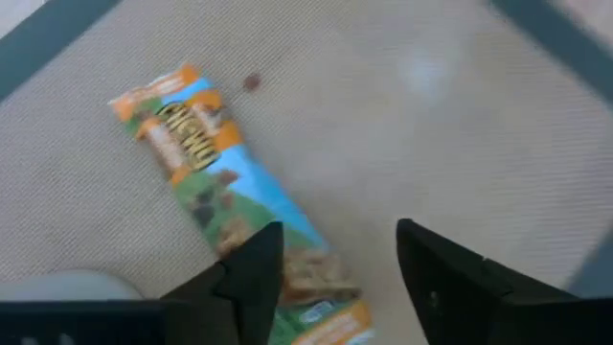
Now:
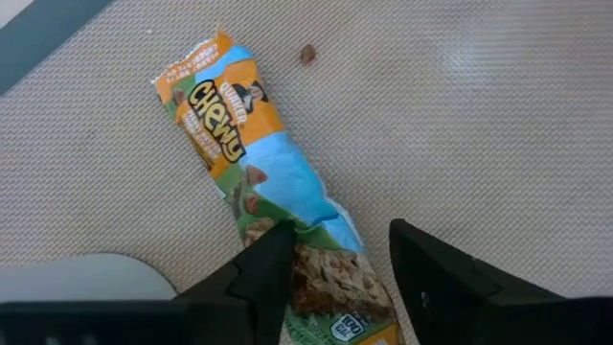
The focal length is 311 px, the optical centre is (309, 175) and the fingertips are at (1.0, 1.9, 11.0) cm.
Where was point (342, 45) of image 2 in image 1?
[281, 74]
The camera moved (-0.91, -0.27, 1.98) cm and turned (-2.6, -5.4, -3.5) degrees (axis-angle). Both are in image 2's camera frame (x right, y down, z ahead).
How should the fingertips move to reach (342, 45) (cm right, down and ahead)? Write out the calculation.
Match in image 1: (281, 74)
Lens distortion: small
Corrected for the turn = (281, 74) rotated by (2.6, 5.4, 3.5) degrees = (317, 58)
Parallax in x = 317 - 342 = -25 px
Pixels from centre = 317 - 309 = 8 px
Depth = (focal length · move right - pixels from centre · move ahead) / parallax = (311 · (-0.91) - 8 · 1.98) / (-25) = (-283.01 - 15.84) / (-25) = -298.85 / (-25) = 12.0 cm
Right of the camera = (x - centre x) · depth / focal length = (342 - 309) · 12.0 / 311 = 1.3 cm
Down from the camera = (y - centre y) · depth / focal length = (45 - 175) · 12.0 / 311 = -5.0 cm
Offset = (right, down, depth) - fingertips = (1.3, -5.0, 12.0) - (1.0, 1.9, 11.0) = (0.3, -6.9, 1.0) cm
Is that point where the fingertips would close? no
